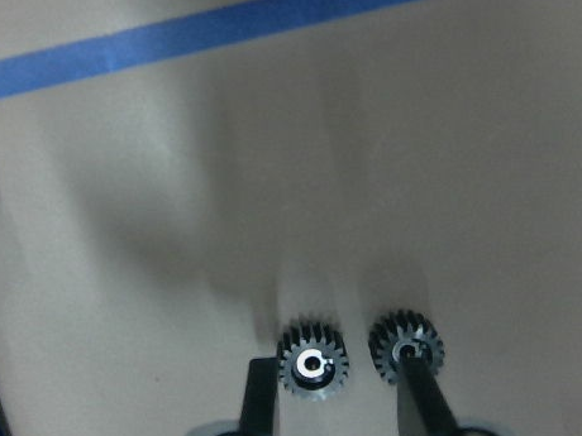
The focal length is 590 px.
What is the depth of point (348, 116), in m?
0.166
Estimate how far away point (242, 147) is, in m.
0.166
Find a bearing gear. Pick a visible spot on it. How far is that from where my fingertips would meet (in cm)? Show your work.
Where the fingertips would meet: pixel (337, 393), depth ≈ 16.0 cm
Bearing gear: pixel (402, 333), depth ≈ 17.5 cm
Ahead = object depth − fingertip depth = 17.5 − 16.0 = 1.5 cm
Right of the fingertips ≈ 2.1 cm
Down from the fingertips ≈ -1.3 cm
Straight-line distance = √(ahead² + right² + down²) = √(1.5² + 2.1² + (-1.3)²) = 2.9 cm
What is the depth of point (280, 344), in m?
0.179
